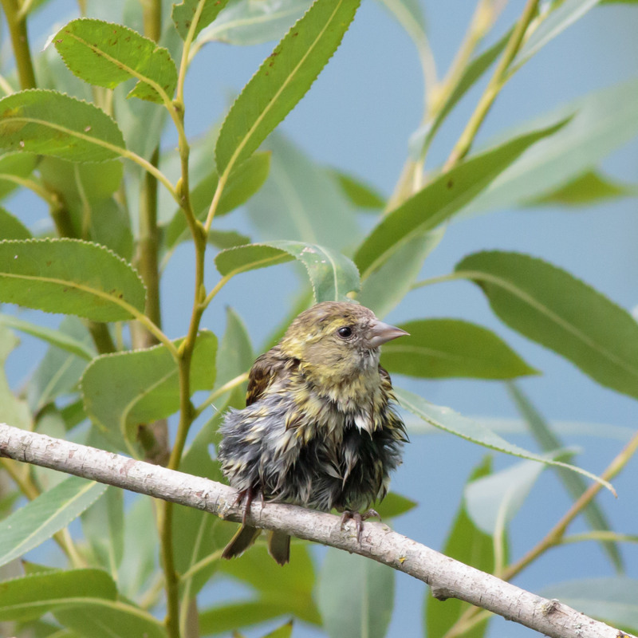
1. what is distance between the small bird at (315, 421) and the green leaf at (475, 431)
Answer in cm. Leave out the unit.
5.5
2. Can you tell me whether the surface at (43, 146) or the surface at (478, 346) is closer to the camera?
surface at (43, 146)
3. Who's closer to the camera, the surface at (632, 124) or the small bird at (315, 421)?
small bird at (315, 421)
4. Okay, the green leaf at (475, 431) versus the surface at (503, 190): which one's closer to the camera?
green leaf at (475, 431)
